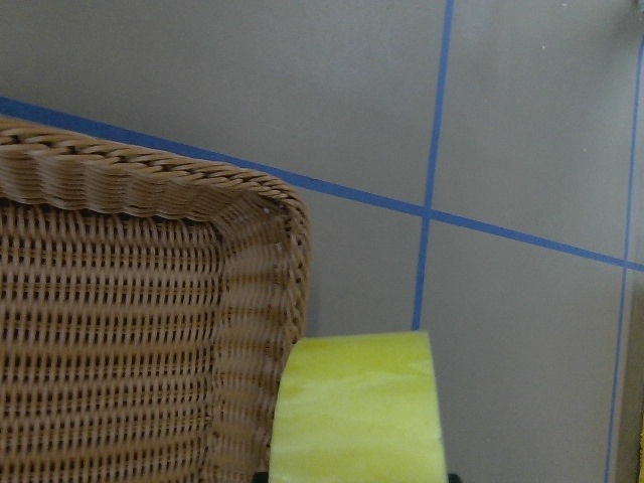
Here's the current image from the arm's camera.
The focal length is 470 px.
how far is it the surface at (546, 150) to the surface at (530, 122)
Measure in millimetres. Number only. 44
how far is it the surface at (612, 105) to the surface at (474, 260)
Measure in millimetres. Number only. 349
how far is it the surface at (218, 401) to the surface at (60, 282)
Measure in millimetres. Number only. 126
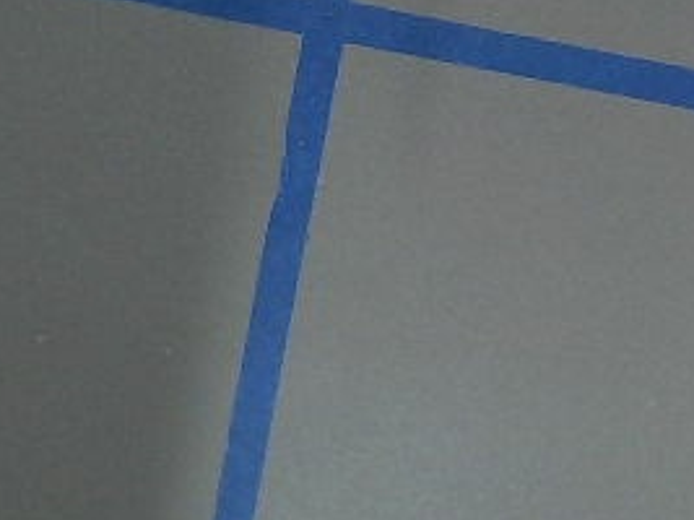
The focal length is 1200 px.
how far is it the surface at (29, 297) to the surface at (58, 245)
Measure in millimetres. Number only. 15
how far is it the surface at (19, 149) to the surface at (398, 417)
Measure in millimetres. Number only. 114
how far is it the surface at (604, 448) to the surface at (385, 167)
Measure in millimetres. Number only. 90
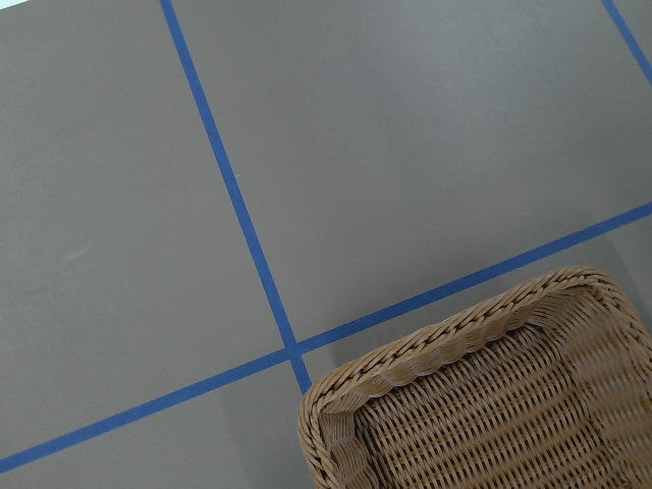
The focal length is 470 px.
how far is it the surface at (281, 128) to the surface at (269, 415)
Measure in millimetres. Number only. 247
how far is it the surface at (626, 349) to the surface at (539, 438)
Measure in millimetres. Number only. 91
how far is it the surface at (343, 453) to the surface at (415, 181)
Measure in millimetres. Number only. 231
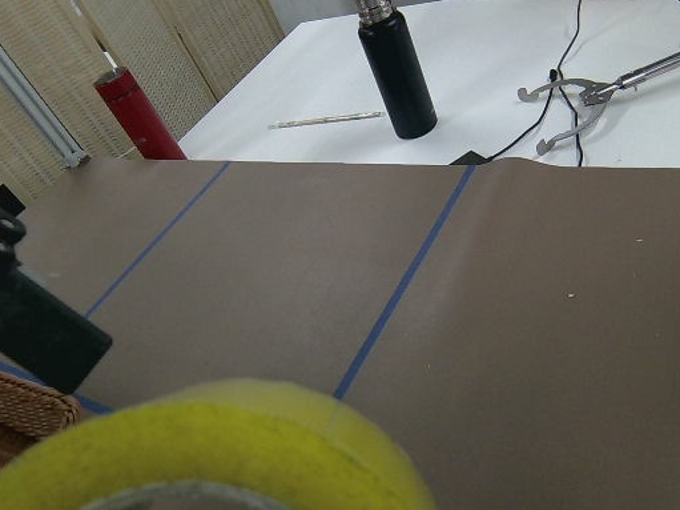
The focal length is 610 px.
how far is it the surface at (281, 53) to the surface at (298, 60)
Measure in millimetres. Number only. 89
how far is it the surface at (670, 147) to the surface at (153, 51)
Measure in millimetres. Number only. 1500
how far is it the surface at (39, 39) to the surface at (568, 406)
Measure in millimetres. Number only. 1513
